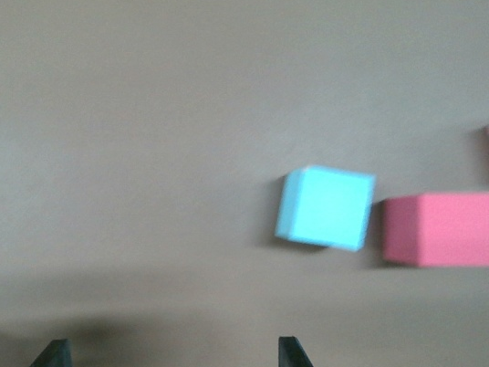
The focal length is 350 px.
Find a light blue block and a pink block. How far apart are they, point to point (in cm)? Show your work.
Light blue block: at (326, 205), depth: about 28.9 cm
Pink block: at (431, 228), depth: about 28.6 cm
Gap in the image plane: about 8.8 cm
Depth gap = 28.9 - 28.6 = 0.3 cm
Total distance = sqrt(gap in the image plane^2 + depth gap^2) = sqrt(8.8^2 + 0.3^2) = 8.8 cm
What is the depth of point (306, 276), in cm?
34.7
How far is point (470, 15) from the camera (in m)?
0.344
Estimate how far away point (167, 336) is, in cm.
34.9
